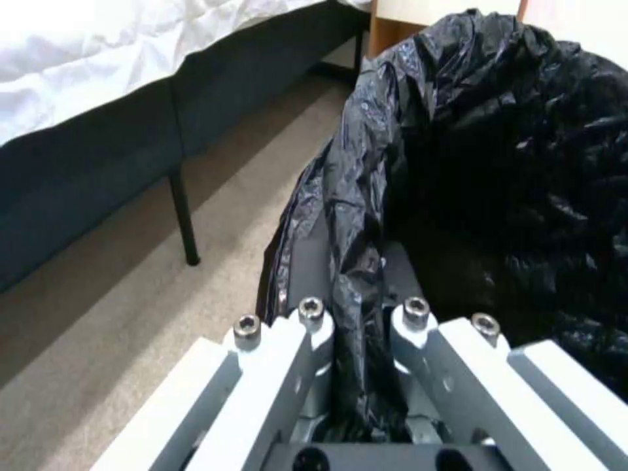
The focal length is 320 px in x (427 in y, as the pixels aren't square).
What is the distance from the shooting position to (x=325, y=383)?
94 mm

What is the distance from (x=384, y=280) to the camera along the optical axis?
0.347 ft

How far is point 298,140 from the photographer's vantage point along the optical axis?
104.5cm

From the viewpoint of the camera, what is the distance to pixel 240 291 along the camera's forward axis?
64.6 cm

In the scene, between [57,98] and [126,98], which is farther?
[126,98]

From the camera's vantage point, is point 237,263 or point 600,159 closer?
point 600,159

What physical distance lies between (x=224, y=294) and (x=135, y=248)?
22.7 cm

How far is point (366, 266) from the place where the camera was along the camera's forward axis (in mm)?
103

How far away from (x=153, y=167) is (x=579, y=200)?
521 mm

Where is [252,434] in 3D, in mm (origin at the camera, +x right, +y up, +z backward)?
(-12, -29, -62)

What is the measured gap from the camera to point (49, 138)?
0.35 metres

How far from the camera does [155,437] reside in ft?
0.21

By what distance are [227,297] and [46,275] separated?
0.36 m

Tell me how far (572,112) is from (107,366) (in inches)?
25.03

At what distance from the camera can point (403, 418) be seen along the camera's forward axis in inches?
3.75

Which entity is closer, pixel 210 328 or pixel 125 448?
pixel 125 448

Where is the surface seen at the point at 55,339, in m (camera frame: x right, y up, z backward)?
(-0.447, -0.137, -0.547)

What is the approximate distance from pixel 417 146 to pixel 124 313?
23.88 inches

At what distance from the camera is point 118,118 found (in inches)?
16.69

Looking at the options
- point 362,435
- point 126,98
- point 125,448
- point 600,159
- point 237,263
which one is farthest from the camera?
point 237,263

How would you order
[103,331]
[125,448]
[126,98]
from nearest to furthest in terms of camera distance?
[125,448]
[126,98]
[103,331]

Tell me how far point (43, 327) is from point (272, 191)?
1.707 ft

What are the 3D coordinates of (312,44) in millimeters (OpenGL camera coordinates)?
(-4, 394, -888)
